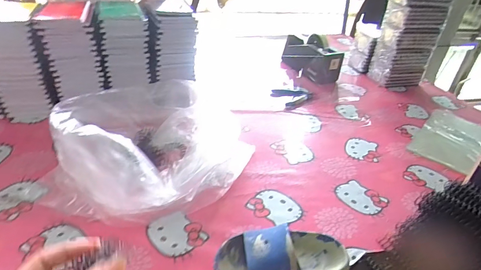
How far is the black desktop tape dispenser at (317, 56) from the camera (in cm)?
99.8
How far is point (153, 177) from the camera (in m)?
0.511
